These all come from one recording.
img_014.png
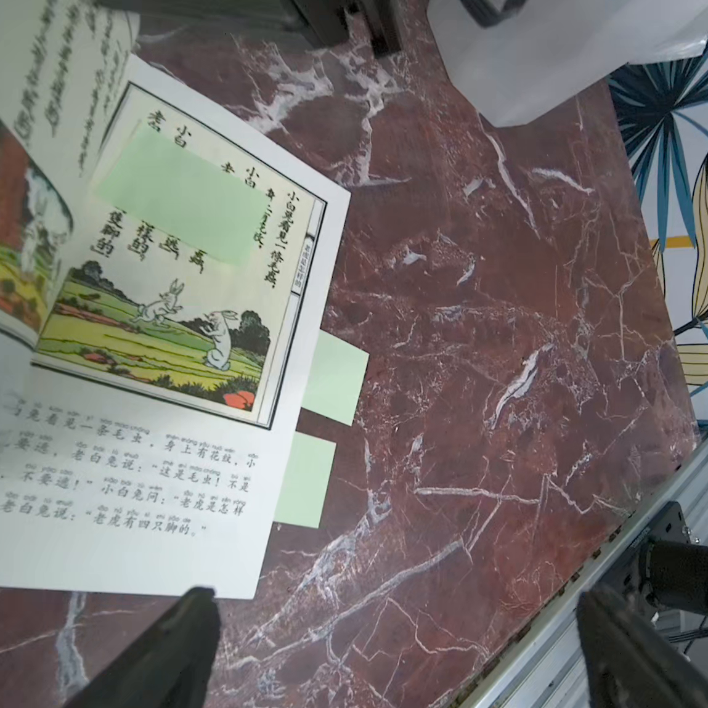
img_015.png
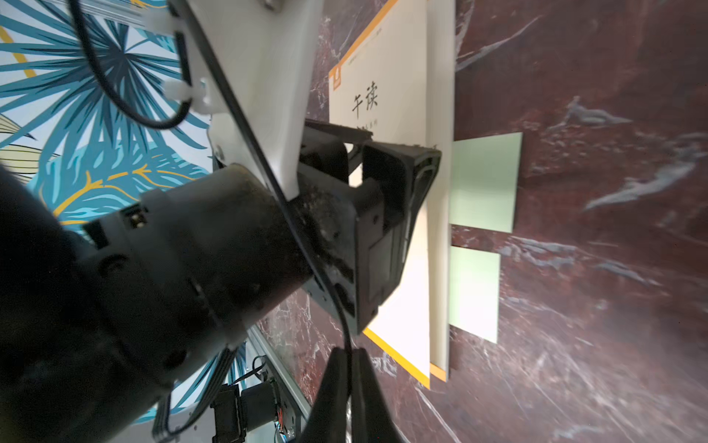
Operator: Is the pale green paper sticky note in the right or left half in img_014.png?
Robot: Left
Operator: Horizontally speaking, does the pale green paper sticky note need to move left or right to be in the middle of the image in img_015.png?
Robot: Left
